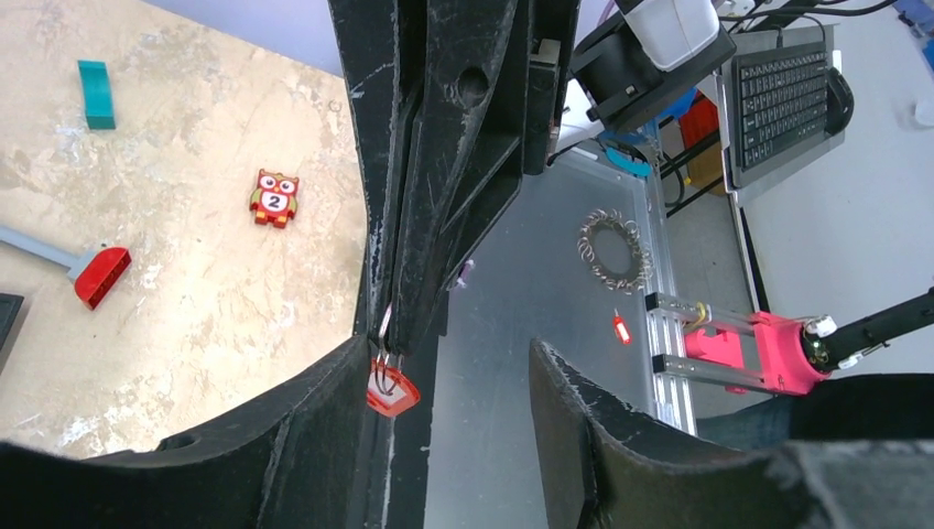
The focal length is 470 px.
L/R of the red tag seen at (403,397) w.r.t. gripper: Left
